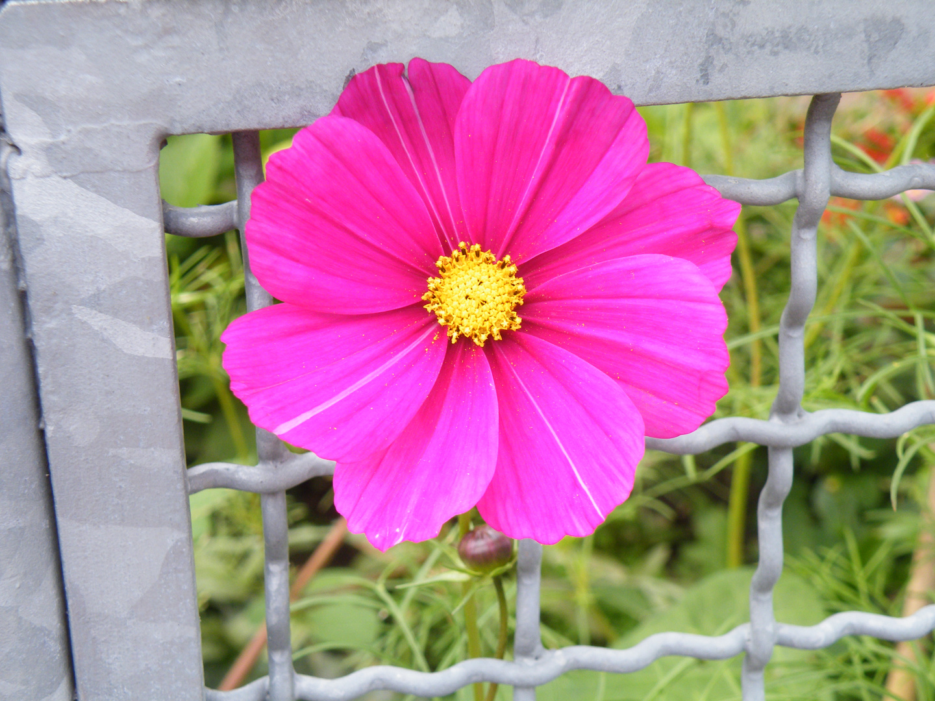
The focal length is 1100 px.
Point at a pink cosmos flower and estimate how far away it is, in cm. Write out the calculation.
Position in the image: (480, 298)
Edges: (226, 332), (728, 272)
Size in the image = √((728 − 226)² + (332 − 272)²) = 506 px
Physical size ≈ 7.7 cm
Distance = focal length × physical size ÷ size in the image = 1100 × 7.7 ÷ 506 = 16.7 cm
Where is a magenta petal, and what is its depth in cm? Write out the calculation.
Position in the image: (333, 375)
Edges: (228, 373), (436, 377)
Size in the image = √((436 − 228)² + (377 − 373)²) = 208 px
Physical size ≈ 3.1 cm
Distance = focal length × physical size ÷ size in the image = 1100 × 3.1 ÷ 208 = 16.4 cm
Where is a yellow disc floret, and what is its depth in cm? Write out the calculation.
Position in the image: (475, 293)
Edges: (437, 261), (517, 328)
Size in the image = √((517 − 437)² + (328 − 261)²) = 104 px
Physical size ≈ 1.6 cm
Distance = focal length × physical size ÷ size in the image = 1100 × 1.6 ÷ 104 = 16.9 cm
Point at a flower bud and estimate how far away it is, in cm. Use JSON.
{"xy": [486, 549], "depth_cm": 18.8}
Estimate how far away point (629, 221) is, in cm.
17.1
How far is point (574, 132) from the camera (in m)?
0.164
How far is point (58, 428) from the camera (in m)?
0.173
